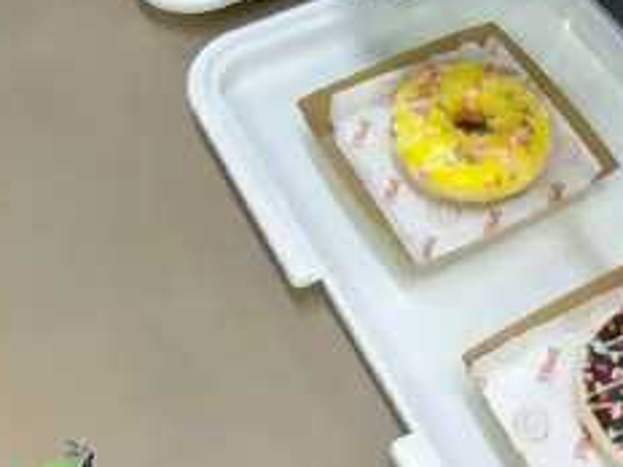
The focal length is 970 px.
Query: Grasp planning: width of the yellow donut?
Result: approx. 92 mm
